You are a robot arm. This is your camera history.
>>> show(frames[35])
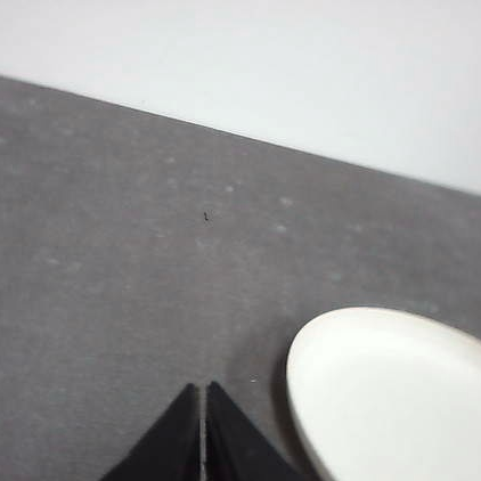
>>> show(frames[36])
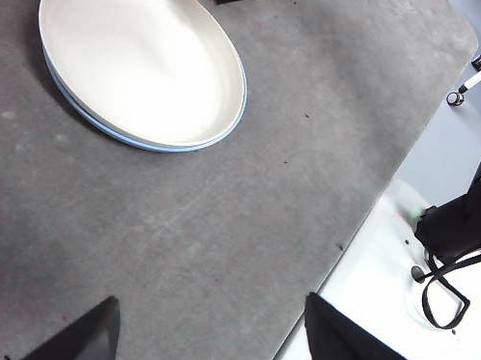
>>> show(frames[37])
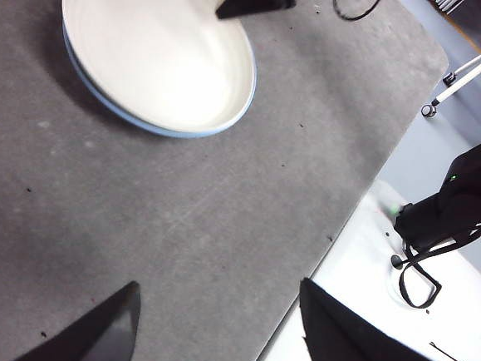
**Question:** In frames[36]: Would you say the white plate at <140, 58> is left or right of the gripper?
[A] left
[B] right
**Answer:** A

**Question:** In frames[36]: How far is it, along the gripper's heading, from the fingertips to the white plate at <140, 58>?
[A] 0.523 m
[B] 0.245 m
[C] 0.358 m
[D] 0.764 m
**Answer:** C

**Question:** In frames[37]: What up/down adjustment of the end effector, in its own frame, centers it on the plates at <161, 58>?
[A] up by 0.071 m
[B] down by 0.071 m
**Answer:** A

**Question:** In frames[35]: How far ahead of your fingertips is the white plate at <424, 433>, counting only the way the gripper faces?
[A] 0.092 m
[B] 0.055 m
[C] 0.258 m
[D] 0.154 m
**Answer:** D

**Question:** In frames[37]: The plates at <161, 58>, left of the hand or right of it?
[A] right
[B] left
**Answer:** B

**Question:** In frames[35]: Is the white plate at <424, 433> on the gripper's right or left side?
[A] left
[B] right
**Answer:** B

